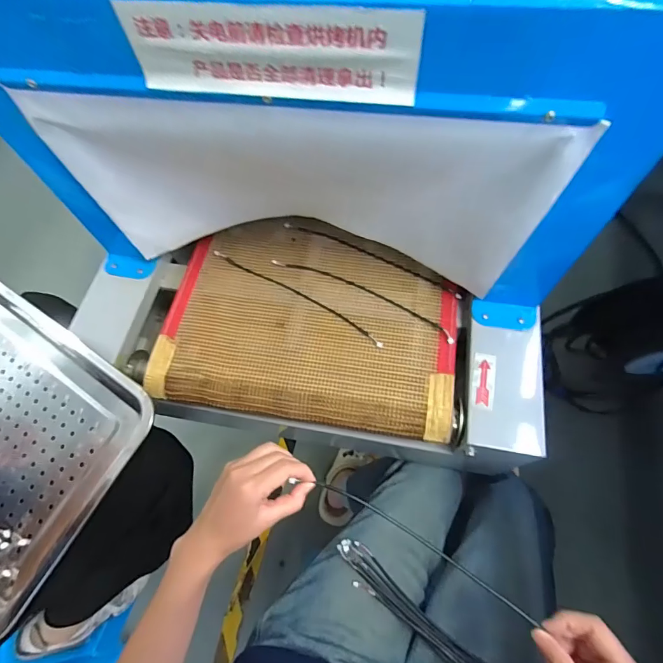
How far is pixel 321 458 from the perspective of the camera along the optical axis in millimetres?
1017

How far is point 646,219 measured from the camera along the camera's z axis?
1127mm

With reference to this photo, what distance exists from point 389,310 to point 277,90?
30.4 centimetres

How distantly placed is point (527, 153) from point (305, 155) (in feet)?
0.794

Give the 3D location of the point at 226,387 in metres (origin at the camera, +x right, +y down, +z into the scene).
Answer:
(-0.133, 0.071, 0.505)

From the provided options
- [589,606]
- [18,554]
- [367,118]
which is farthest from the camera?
[589,606]

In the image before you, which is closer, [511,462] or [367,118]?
[367,118]

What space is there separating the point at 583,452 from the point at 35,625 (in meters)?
1.179

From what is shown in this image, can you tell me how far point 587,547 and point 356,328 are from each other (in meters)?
0.859

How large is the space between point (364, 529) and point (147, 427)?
0.306 meters

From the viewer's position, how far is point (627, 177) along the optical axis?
329mm

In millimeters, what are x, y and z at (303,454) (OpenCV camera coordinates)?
(-74, 322, 1035)

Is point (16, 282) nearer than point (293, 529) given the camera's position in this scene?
No

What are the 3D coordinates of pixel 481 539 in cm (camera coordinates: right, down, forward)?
(19.8, 27.5, 52.3)

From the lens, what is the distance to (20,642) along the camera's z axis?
2.139ft

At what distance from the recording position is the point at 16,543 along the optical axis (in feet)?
1.457

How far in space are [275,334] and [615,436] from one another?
3.030 feet

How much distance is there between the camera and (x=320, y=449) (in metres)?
1.023

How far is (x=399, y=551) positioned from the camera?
504 mm

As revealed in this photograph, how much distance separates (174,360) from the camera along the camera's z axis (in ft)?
1.697

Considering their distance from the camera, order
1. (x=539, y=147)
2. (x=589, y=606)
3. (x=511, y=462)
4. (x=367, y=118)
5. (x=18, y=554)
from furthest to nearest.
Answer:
1. (x=589, y=606)
2. (x=511, y=462)
3. (x=18, y=554)
4. (x=367, y=118)
5. (x=539, y=147)

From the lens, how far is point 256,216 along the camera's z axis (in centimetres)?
55.4

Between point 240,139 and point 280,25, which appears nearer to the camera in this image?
point 280,25
